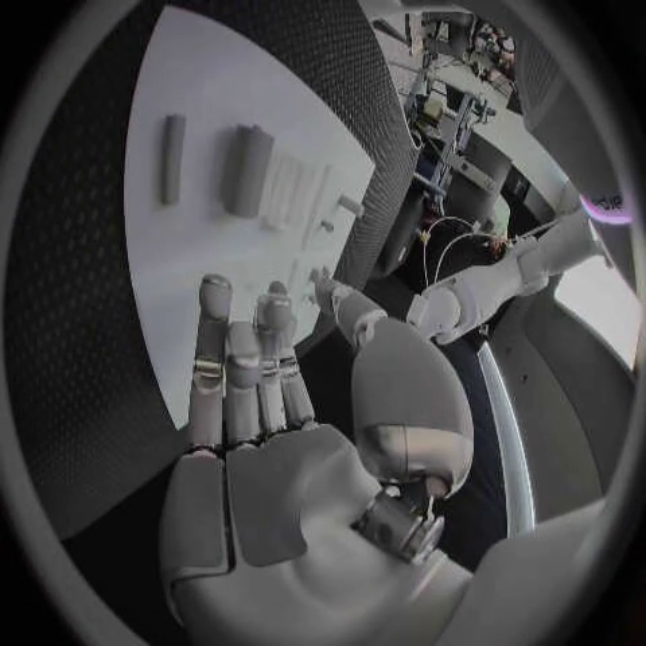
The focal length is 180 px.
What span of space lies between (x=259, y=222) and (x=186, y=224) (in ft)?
0.267

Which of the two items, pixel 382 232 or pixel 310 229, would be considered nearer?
pixel 310 229

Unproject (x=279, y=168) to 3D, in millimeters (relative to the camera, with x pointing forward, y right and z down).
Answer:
(161, -40, -129)

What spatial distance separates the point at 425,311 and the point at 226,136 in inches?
14.73

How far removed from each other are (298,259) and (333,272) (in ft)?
0.502

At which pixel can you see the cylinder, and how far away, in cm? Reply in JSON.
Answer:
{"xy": [246, 170], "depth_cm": 11.2}

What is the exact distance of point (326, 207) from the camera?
0.853 ft

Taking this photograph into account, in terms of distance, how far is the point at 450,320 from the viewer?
0.292 meters

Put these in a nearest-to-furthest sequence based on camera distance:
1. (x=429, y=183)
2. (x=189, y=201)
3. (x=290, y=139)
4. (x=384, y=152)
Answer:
(x=189, y=201)
(x=290, y=139)
(x=384, y=152)
(x=429, y=183)

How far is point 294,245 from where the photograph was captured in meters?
0.252

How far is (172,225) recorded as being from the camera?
0.108 m

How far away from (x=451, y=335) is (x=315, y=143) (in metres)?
0.373

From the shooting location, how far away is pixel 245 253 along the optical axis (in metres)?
0.190

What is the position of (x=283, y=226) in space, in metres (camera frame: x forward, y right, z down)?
(0.215, -0.044, -0.098)

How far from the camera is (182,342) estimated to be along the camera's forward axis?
16.7cm

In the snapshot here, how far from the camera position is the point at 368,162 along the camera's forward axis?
0.280 metres

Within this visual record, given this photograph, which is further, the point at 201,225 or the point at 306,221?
the point at 306,221

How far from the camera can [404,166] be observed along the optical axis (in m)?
0.430
